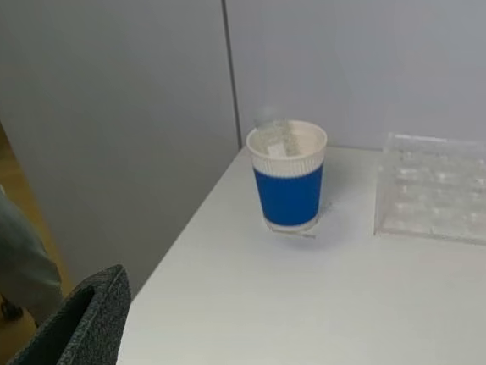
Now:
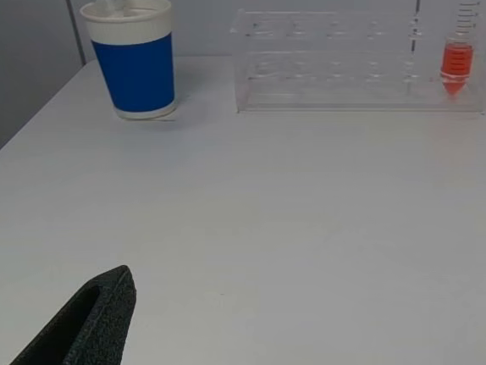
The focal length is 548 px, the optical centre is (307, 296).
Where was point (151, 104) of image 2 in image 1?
[297, 220]
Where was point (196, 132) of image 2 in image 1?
[333, 257]
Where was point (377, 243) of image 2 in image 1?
out of view
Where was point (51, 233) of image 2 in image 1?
out of view
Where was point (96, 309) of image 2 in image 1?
on the gripper
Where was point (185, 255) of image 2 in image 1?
out of view
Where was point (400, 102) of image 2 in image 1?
out of view
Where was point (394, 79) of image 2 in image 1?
out of view
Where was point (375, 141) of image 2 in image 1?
out of view
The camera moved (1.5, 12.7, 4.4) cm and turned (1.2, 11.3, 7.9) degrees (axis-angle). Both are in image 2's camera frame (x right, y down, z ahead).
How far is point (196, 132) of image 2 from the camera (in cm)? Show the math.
In image 1: (333, 257)
Lens distortion: small
With the camera's turn undone = (333, 257) rotated by (-1.2, -11.3, -7.9) degrees = (220, 272)
Shift in y = 272 - 132 = 140 px
Pixels from centre = 272 - 296 = -24 px
Depth = (focal length * move down - pixels from centre * move ahead) / shift = (548 * 12.7 - (-24) * 4.4) / 140 = (6959.6 - (-105.6)) / 140 = 7065.2 / 140 = 50.5 cm
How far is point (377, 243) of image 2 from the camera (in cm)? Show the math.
In image 1: out of view, so can't triangulate
Estimated depth ~ 36.1 cm
